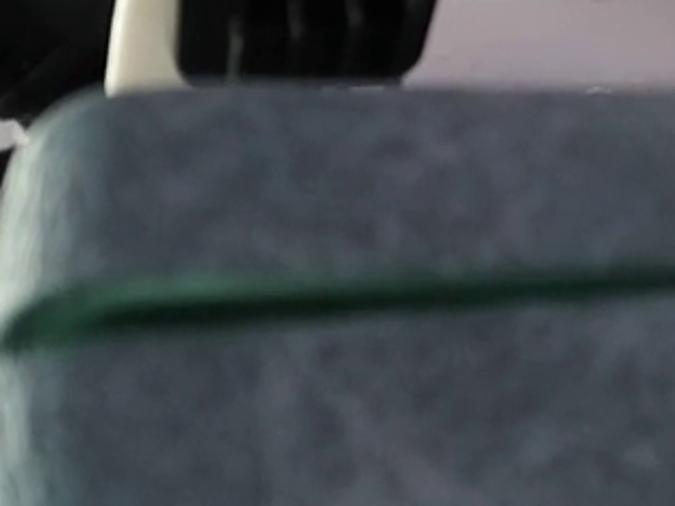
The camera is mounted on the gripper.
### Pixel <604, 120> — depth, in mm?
63

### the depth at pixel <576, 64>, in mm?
841

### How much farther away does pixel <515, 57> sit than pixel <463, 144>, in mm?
779

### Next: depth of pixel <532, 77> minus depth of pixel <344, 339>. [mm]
793

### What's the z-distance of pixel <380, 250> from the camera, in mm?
57

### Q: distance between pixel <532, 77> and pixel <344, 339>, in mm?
819

